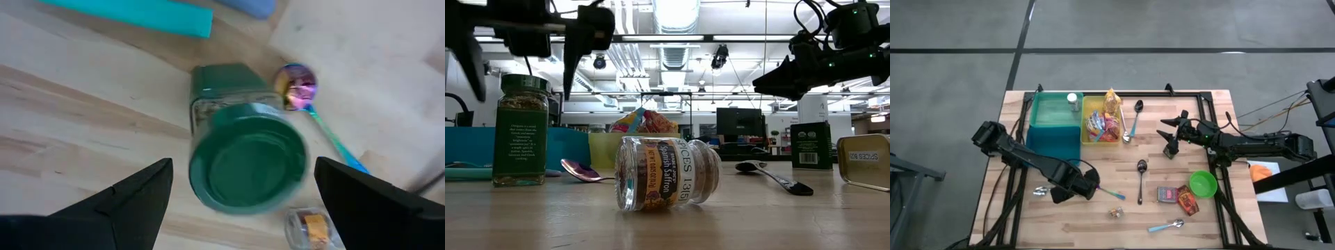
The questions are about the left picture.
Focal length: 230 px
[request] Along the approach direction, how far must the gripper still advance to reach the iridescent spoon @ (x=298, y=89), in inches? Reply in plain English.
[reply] Measured along the approach axis, the fingertips are short of the iridescent spoon @ (x=298, y=89) by 2.7 inches.
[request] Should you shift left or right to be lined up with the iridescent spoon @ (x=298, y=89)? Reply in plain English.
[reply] In this image, the iridescent spoon @ (x=298, y=89) sits on the gripper's right.
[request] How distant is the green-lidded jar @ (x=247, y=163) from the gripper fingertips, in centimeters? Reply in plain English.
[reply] The straight-line distance between the gripper tips and the green-lidded jar @ (x=247, y=163) is 3.2 centimeters.
